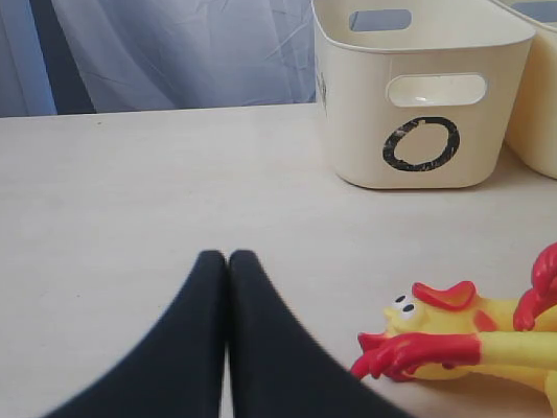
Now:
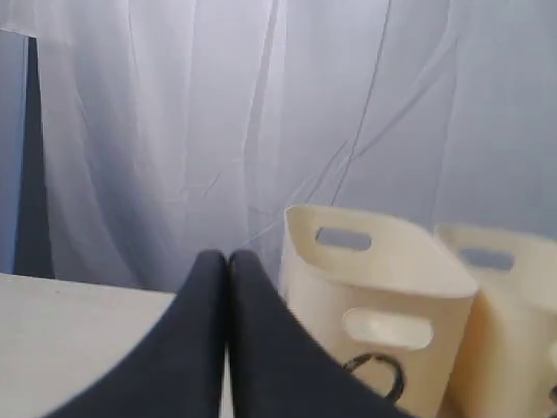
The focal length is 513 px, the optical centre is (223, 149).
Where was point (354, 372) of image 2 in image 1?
[404, 139]
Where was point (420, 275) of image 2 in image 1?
[468, 39]
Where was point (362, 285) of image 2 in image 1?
[405, 49]
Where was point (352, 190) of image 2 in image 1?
out of view
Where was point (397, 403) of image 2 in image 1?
[451, 162]
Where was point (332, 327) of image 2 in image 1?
[376, 100]
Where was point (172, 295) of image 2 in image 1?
[210, 110]
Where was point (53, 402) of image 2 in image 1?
[115, 214]
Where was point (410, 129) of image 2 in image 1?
out of view
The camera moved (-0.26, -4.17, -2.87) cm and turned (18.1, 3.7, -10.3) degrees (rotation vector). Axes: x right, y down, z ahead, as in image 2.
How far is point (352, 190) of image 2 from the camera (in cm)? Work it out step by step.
Same point in image 1: out of view, so can't triangulate
Estimated depth ≈ 84.3 cm
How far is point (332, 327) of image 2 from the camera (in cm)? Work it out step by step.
Same point in image 1: (376, 100)
Lens distortion: small
With the camera's turn undone = (376, 100) rotated by (-18.1, -3.7, 10.3) degrees = (336, 289)
Disparity in y = 289 - 327 = -38 px
Pixels from centre = 289 - 149 = 140 px
Depth = (focal length × move down - pixels from centre × move ahead) / disparity = (513 × (-4.17) - 140 × (-2.87)) / (-38) = (-2139.21 - (-401.8)) / (-38) = -1737.41 / (-38) = 45.7 cm
